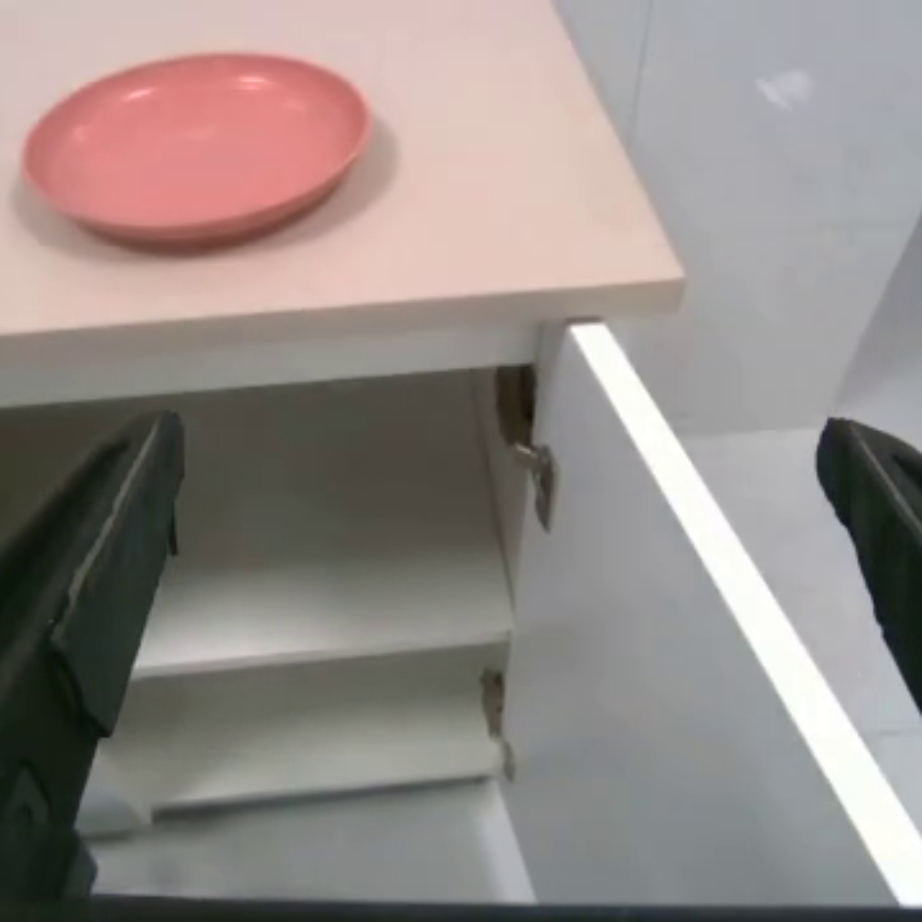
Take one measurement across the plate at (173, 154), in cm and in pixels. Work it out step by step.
True span ≈ 16.1 cm
Endpoints: (23, 168), (367, 136)
Span in pixels = √((367 - 23)² + (168 - 136)²) = 345 px
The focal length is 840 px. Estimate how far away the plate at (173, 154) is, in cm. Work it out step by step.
Distance from the camera = focal length · true span / span in pixels = 840 · 16.1 / 345 = 39.2 cm
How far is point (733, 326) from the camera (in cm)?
115.4
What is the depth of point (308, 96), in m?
0.448
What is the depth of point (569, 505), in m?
0.429
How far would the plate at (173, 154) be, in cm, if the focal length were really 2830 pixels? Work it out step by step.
Distance from the camera = focal length · true span / span in pixels = 2830 · 16.1 / 345 = 132.1 cm
